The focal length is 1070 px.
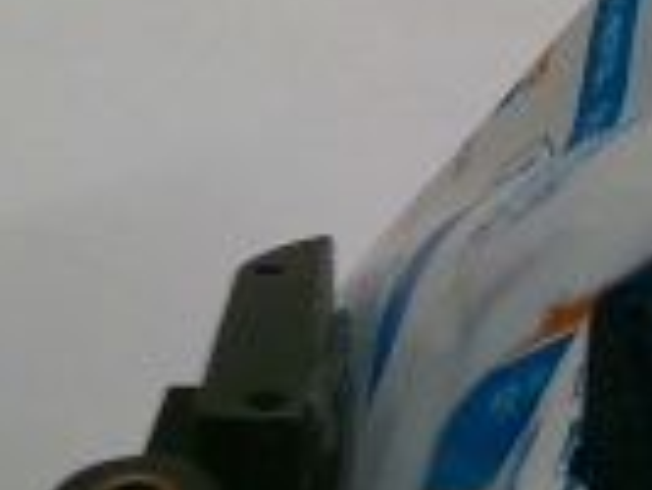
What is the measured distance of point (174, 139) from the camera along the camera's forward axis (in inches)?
11.42

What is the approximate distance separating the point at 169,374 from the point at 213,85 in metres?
0.101

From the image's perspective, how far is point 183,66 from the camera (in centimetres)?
31.1

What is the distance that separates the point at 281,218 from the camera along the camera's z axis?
11.07 inches

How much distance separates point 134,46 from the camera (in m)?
0.311

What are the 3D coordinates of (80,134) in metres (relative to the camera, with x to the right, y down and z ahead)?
(-0.064, -0.029, 0.283)

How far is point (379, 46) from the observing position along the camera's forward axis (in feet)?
1.116

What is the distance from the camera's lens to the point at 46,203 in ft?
0.868

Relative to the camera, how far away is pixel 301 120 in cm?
30.8

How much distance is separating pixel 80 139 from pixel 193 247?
4.4 cm

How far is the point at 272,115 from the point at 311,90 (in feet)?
0.058

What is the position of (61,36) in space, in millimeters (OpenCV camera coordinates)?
(-74, -58, 306)

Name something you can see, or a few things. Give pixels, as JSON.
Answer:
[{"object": "pouch", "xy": [595, 188]}]

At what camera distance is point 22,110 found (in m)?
0.283

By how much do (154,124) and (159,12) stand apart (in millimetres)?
49
